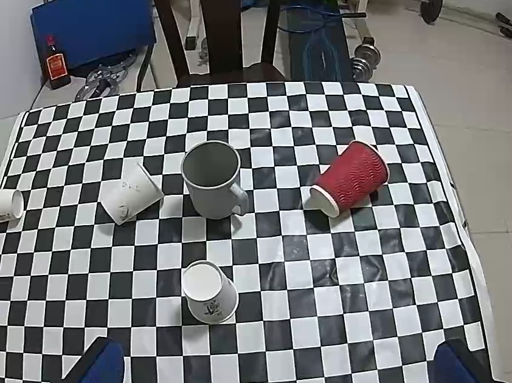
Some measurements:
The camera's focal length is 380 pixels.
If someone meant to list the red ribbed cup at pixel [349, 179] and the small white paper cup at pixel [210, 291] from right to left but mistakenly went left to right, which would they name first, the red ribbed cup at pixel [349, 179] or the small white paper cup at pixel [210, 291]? the small white paper cup
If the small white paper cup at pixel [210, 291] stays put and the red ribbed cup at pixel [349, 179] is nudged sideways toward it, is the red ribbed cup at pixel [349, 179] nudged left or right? left
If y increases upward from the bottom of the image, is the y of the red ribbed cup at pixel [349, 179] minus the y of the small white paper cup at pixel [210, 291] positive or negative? positive
